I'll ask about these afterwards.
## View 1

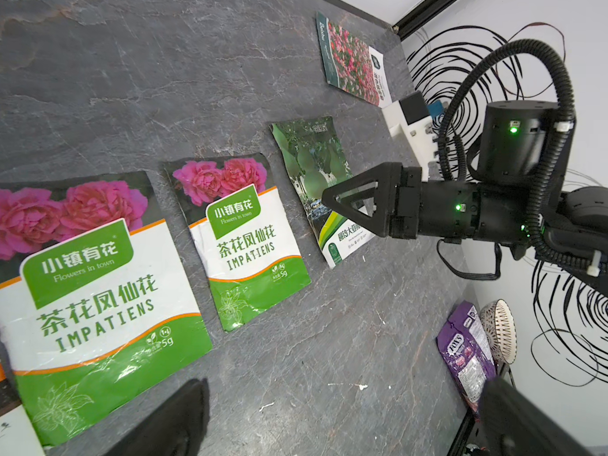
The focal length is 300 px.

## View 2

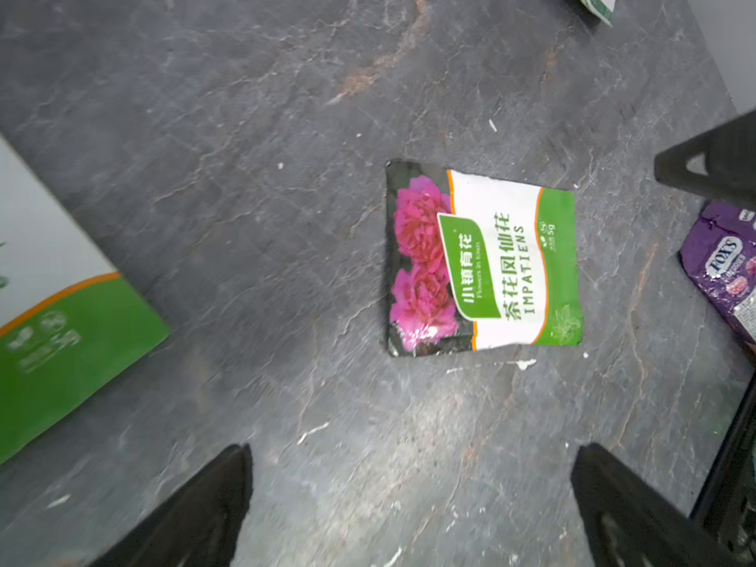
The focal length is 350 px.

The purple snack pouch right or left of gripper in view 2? right
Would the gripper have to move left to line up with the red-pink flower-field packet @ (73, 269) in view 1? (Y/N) Y
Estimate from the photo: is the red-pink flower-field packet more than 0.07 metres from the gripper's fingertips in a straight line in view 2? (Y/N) Y
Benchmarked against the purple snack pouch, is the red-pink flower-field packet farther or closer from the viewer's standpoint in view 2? closer
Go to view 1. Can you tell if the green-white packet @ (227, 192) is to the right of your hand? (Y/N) N
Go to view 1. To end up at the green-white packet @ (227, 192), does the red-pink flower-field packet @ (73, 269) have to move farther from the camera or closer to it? farther
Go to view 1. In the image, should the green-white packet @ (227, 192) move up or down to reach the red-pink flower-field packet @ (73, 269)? down
